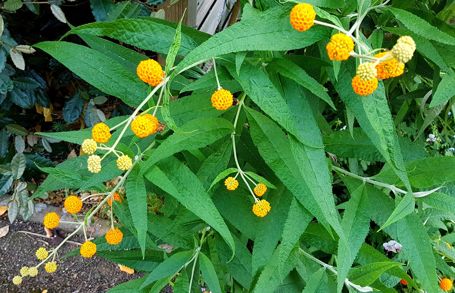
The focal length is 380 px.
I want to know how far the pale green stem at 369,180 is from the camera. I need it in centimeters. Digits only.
40.9
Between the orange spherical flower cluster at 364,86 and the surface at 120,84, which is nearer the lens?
orange spherical flower cluster at 364,86
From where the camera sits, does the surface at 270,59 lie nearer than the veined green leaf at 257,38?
no
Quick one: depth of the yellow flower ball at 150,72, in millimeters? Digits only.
303
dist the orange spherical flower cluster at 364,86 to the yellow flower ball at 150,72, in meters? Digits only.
0.160
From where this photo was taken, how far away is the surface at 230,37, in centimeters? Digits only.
28.8
